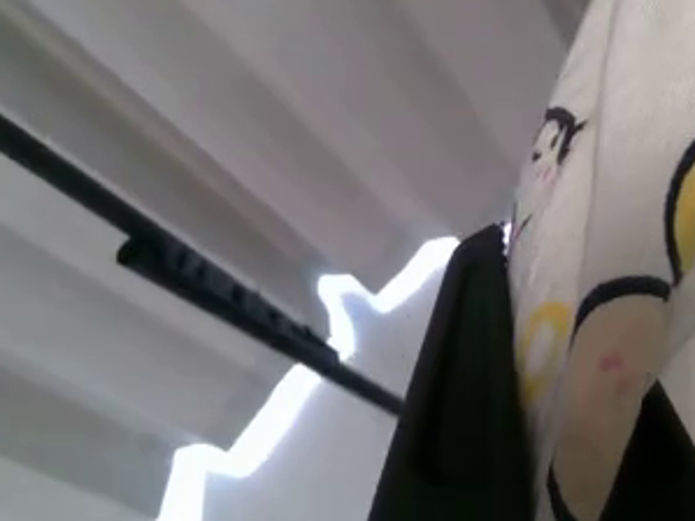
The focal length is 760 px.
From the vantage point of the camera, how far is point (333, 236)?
4.167 ft

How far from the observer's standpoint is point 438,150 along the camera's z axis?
1.184 m

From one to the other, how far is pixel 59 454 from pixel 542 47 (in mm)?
1082

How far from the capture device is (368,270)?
1352 mm

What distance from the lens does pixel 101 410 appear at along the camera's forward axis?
1368 millimetres

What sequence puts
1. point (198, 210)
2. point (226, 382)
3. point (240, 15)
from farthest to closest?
point (226, 382) → point (198, 210) → point (240, 15)

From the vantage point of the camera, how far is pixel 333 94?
3.487 feet

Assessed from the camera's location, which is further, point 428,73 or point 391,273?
point 391,273

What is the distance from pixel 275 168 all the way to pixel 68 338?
429 mm

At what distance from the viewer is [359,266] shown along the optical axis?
1336mm

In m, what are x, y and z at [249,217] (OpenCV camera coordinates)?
(-0.150, -0.065, 1.199)

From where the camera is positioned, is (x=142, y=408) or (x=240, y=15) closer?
(x=240, y=15)

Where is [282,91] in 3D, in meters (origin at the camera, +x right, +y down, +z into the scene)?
(-0.087, -0.226, 1.042)

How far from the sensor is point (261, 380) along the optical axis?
1409mm

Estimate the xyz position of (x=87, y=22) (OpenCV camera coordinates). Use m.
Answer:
(-0.296, -0.272, 0.915)

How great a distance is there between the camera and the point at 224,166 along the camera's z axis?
111.5 cm

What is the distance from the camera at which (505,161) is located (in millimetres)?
1246

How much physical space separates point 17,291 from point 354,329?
0.535 metres

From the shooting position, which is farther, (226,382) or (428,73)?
(226,382)

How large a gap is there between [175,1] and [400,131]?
0.370 m

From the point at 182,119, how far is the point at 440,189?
42.8 centimetres

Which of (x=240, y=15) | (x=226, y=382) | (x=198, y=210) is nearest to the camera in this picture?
(x=240, y=15)

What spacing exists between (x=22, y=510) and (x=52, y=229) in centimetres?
69.0
